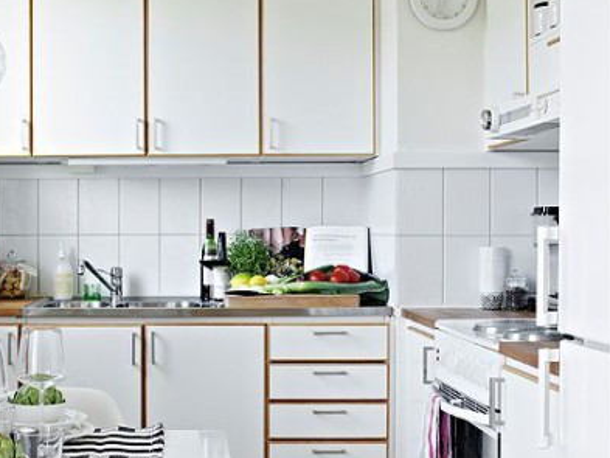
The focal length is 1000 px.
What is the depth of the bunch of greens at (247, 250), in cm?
404.3
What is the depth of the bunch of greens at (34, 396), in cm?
201.6
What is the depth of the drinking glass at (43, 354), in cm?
200.6
